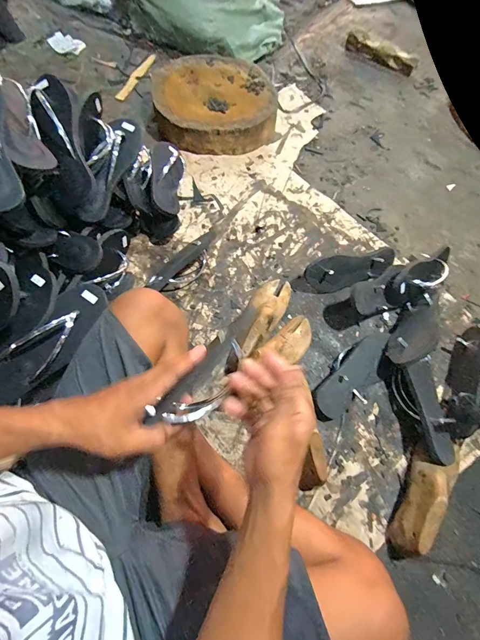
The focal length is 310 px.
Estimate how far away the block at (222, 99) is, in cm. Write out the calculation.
Edges: (152, 103), (278, 103)
True size ≈ 38.0 cm
Size in the image = 278 - 152 = 126 px
Depth = focal length * true size / size in the image = 310 * 38.0 / 126 = 93.5 cm
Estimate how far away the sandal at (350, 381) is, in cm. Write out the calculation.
Edges: (314, 405), (389, 336)
True size ≈ 21.8 cm
Size in the image = sqrt((389 - 314)^2 + (405 - 336)^2) = 102 px
Depth = focal length * true size / size in the image = 310 * 21.8 / 102 = 66.3 cm
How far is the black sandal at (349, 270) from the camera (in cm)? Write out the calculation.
Edges: (304, 278), (394, 258)
True size ≈ 21.9 cm
Size in the image = sqrt((394 - 304)^2 + (278 - 258)^2) = 92 px
Depth = focal length * true size / size in the image = 310 * 21.9 / 92 = 73.8 cm
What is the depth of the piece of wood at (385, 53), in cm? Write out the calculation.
Edges: (346, 37), (415, 67)
True size ≈ 26.5 cm
Size in the image = sqrt((415 - 346)^2 + (67 - 37)^2) = 75 px
Depth = focal length * true size / size in the image = 310 * 26.5 / 75 = 109.5 cm
